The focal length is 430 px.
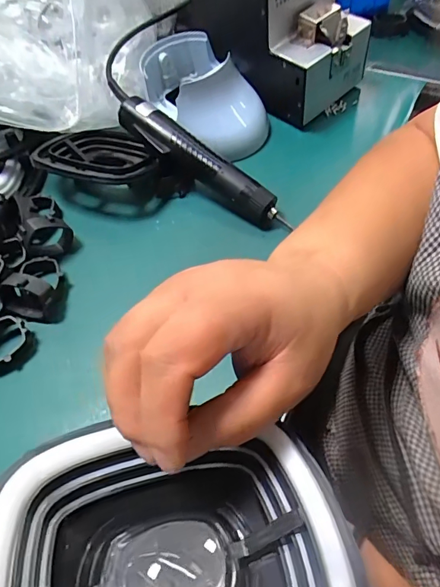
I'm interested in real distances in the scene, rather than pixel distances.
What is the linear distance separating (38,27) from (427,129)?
1.682ft

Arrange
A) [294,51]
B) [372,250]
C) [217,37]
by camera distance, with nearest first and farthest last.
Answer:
[372,250] < [294,51] < [217,37]

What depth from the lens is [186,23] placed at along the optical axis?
1.857ft

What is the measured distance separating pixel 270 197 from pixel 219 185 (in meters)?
0.055

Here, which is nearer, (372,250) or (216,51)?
(372,250)

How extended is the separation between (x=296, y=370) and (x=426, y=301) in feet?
0.459

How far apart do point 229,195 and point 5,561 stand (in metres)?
0.354

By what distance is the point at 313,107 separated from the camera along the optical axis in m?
0.514

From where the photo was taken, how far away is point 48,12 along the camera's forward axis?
1.805ft

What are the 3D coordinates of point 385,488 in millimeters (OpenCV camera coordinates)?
(130, 152, 333)

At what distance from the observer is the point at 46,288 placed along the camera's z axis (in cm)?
40.3

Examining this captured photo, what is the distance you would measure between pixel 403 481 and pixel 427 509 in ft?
0.071

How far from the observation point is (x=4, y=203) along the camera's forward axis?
0.451 meters

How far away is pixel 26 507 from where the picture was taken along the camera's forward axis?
174 millimetres

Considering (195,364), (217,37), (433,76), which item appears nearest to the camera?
(195,364)

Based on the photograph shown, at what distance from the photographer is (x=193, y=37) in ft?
1.729

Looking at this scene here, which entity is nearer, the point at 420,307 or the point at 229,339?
the point at 229,339

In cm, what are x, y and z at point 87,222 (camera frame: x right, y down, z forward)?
(-14.4, -7.8, 48.3)

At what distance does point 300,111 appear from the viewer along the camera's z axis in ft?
1.661

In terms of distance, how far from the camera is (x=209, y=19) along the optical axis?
1.651 feet

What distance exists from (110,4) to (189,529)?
66.7 centimetres

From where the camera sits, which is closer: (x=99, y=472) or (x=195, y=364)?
(x=195, y=364)

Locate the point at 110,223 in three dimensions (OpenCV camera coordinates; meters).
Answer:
(-0.120, -0.078, 0.484)
